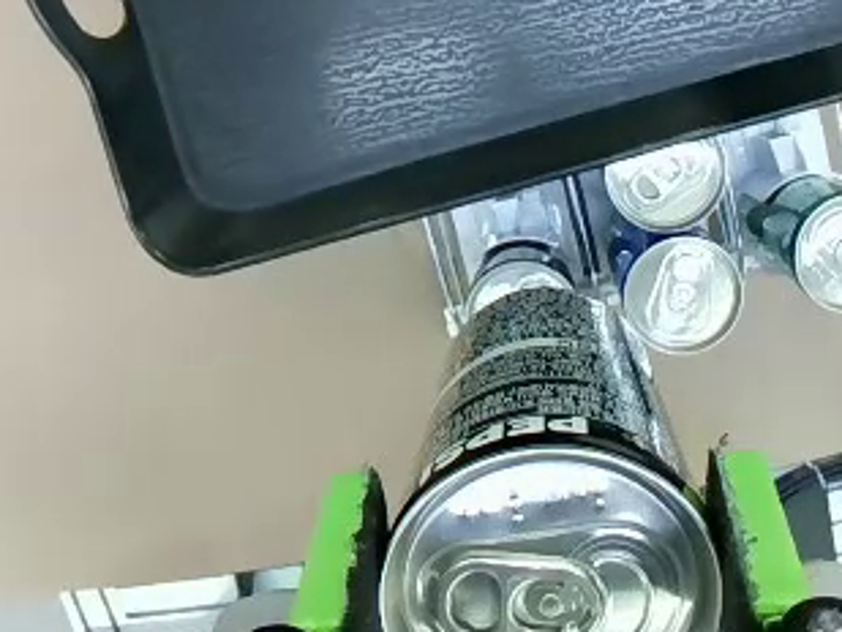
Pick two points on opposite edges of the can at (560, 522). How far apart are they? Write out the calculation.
Real size ~ 4.3 cm
Opposite edges: (423, 478), (718, 574)
Size in pixels = sqrt((718 - 423)**2 + (574 - 478)**2) = 310 px
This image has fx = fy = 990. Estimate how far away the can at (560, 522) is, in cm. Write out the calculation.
Distance from the camera = focal length * real size / size in pixels = 990 * 4.3 / 310 = 13.7 cm
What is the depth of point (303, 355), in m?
0.577
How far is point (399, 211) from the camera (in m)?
0.373
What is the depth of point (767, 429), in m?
0.568
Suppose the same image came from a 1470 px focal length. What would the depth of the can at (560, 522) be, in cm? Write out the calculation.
Distance from the camera = focal length * real size / size in pixels = 1470 * 4.3 / 310 = 20.4 cm
